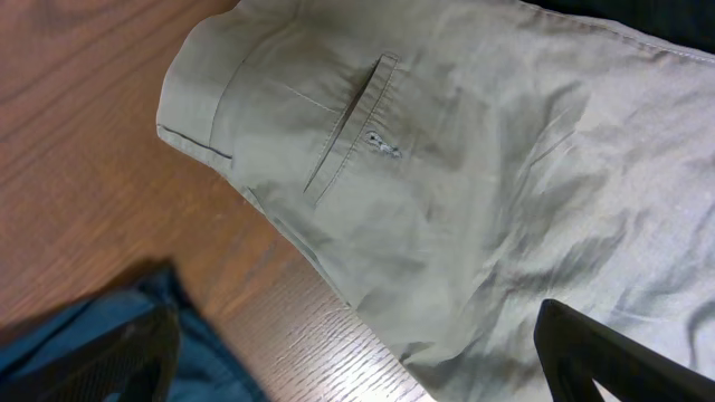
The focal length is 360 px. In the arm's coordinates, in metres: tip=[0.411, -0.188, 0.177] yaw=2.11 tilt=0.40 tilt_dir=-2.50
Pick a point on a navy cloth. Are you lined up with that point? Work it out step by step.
Navy cloth: at (212, 379)
Going straight down, the gripper lands at: (364, 244)
Error right in the image ≈ -0.126 m
Error up in the image ≈ -0.118 m
Image right, in the arm's axes = (cos(yaw), sin(yaw)) = (cos(2.11), sin(2.11)) = (-0.513, 0.858)
Image up, in the arm's axes = (-sin(yaw), cos(yaw)) = (-0.858, -0.513)
Move = error right · image right + error up · image up = -0.126 · (-0.513, 0.858) + (-0.118) · (-0.858, -0.513) = (0.166, -0.048) m
Goal = tip + move = (0.411, -0.188) + (0.166, -0.048) = (0.577, -0.236) m
Length of the move = √(0.166² + (-0.048)²) = 0.173 m
Lined up (within 0.02 m)? 0.173 ≥ 0.02, so no
